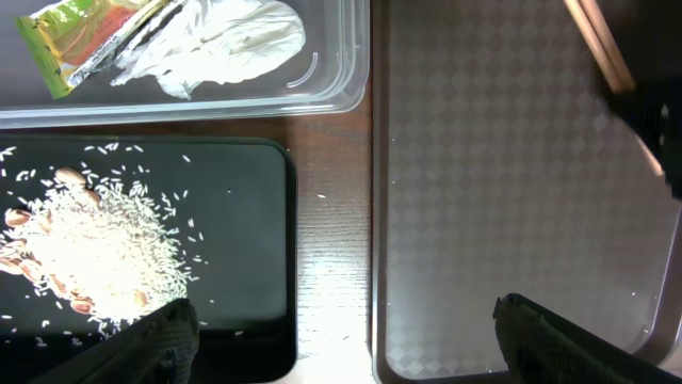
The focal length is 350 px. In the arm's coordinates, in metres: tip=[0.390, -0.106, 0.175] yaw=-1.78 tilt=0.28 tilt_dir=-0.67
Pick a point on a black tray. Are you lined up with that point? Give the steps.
Black tray: pixel (246, 235)
Spot straight below the gripper: (313, 187)
Error right in the picture ≈ -0.053 m
Error up in the picture ≈ -0.037 m
Picture right, in the arm's axes = (cos(yaw), sin(yaw)) = (cos(-1.78), sin(-1.78)) = (-0.208, -0.978)
Picture up, in the arm's axes = (-sin(yaw), cos(yaw)) = (0.978, -0.208)
Move = error right · picture right + error up · picture up = -0.053 · (-0.208, -0.978) + (-0.037) · (0.978, -0.208) = (-0.025, 0.060) m
Target = tip + move = (0.390, -0.106) + (-0.025, 0.060) = (0.365, -0.046) m
Length of the move = √((-0.025)² + 0.060²) = 0.065 m
Lined up (within 0.02 m)? 0.065 ≥ 0.02, so no
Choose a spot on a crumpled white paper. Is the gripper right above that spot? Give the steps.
Crumpled white paper: pixel (225, 44)
Spot straight below the gripper: (313, 187)
Error right in the picture ≈ -0.055 m
Error up in the picture ≈ 0.098 m
Picture right, in the arm's axes = (cos(yaw), sin(yaw)) = (cos(-1.78), sin(-1.78)) = (-0.208, -0.978)
Picture up, in the arm's axes = (-sin(yaw), cos(yaw)) = (0.978, -0.208)
Move = error right · picture right + error up · picture up = -0.055 · (-0.208, -0.978) + 0.098 · (0.978, -0.208) = (0.107, 0.033) m
Target = tip + move = (0.390, -0.106) + (0.107, 0.033) = (0.497, -0.073) m
Length of the move = √(0.107² + 0.033²) = 0.112 m
Lined up (within 0.02 m)? 0.112 ≥ 0.02, so no
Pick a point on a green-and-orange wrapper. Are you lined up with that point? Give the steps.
Green-and-orange wrapper: pixel (75, 37)
Spot straight below the gripper: (313, 187)
Error right in the picture ≈ -0.142 m
Error up in the picture ≈ 0.099 m
Picture right, in the arm's axes = (cos(yaw), sin(yaw)) = (cos(-1.78), sin(-1.78)) = (-0.208, -0.978)
Picture up, in the arm's axes = (-sin(yaw), cos(yaw)) = (0.978, -0.208)
Move = error right · picture right + error up · picture up = -0.142 · (-0.208, -0.978) + 0.099 · (0.978, -0.208) = (0.126, 0.118) m
Target = tip + move = (0.390, -0.106) + (0.126, 0.118) = (0.516, 0.012) m
Length of the move = √(0.126² + 0.118²) = 0.173 m
Lined up (within 0.02 m)? 0.173 ≥ 0.02, so no
